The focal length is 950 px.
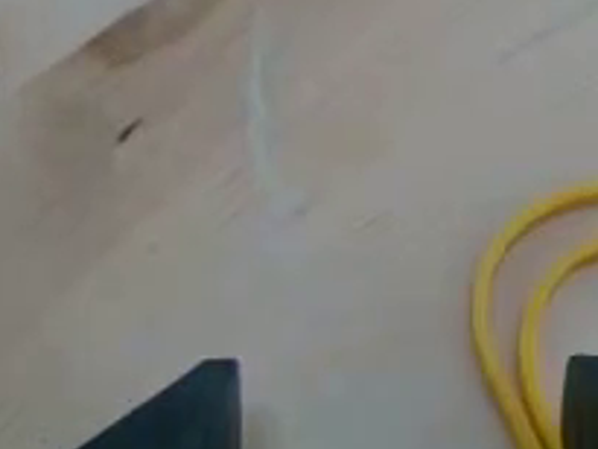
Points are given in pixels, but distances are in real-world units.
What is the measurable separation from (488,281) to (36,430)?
61 mm

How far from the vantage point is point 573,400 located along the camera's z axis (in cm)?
10.2

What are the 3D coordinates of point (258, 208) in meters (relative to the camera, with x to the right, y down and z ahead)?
(-0.006, -0.002, 0.132)

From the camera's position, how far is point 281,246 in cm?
12.9

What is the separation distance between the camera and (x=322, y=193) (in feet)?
0.434

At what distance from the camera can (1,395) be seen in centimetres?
12.2

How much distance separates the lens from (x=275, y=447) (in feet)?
0.387

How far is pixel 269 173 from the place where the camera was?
0.134 metres

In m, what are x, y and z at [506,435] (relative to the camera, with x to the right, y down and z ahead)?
(0.026, 0.026, 0.117)

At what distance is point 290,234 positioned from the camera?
5.11 inches

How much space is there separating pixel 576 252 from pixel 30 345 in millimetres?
74

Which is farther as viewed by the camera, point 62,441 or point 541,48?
point 541,48

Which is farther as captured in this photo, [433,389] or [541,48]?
[541,48]

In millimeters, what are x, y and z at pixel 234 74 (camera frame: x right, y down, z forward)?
(-10, -22, 142)

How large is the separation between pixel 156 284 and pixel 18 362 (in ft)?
0.067

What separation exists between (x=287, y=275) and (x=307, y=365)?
0.042 ft

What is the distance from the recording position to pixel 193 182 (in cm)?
13.4

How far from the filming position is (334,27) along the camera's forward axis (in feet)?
0.473

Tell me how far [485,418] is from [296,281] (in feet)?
0.100

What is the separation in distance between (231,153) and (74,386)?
0.128ft
